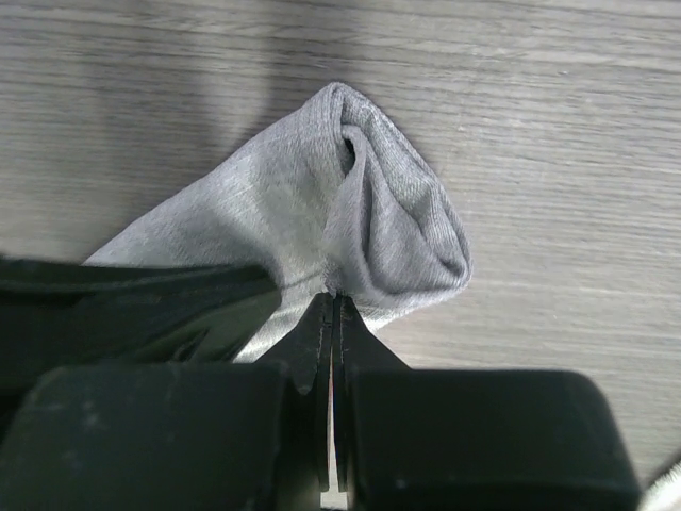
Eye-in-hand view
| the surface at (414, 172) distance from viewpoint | 134 mm |
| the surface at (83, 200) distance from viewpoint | 155 mm |
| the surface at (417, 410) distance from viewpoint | 33 mm |
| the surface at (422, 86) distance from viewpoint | 129 mm |
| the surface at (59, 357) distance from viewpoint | 77 mm |
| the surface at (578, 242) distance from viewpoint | 158 mm |
